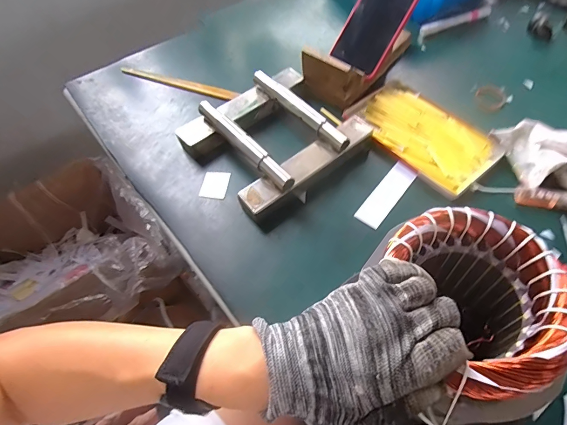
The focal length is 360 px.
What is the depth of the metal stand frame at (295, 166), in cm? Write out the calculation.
Edge pixels: (249, 215), (360, 117)
True span: about 19.8 cm
Span in pixels = sqrt((360 - 249)^2 + (215 - 117)^2) = 148 px
Distance = focal length * true span / span in pixels = 360 * 19.8 / 148 = 48.2 cm
